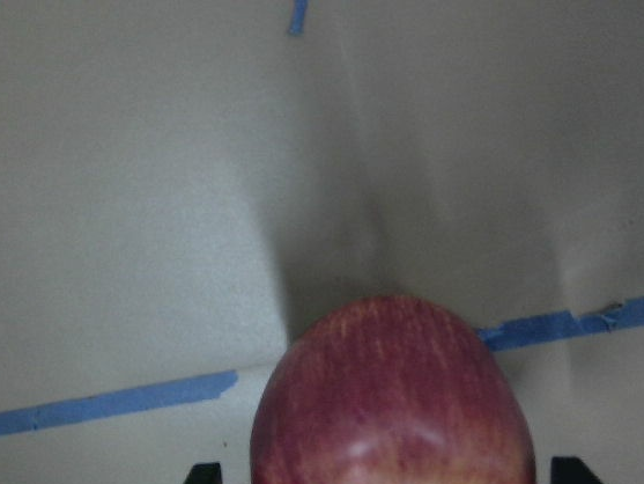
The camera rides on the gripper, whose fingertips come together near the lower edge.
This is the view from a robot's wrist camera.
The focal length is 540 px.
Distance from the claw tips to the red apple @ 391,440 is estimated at 5 centimetres.
